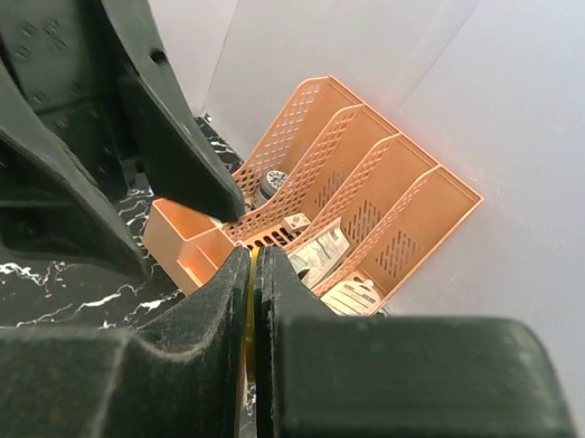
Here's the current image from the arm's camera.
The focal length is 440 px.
Could you figure out which of the point at (396,302) and the point at (428,382) is farther away?
The point at (396,302).

How far is the point at (228,215) located from the point at (581,298)? I need it in cm. No need to be exact.
64 cm.

What is the true 3D distance from the point at (456,259) to the point at (428,382)? I need it in cm. No need to be exact.
75 cm.

How far is the point at (125,96) to the point at (396,302)? I need it in cm. No need to be exact.
72 cm.

Checking: how far is the point at (228,215) from my camera right now? I need it in cm. No need to be exact.
17 cm.

How far is the point at (107,225) from where the picture was taken? I need it in cm. No need to be exact.
14 cm.

Which is closer to the camera if you compare the point at (581,298) and the point at (456,259)?
The point at (581,298).

Is the gap between the camera and the point at (125,96) smaller than 38 cm?
Yep.

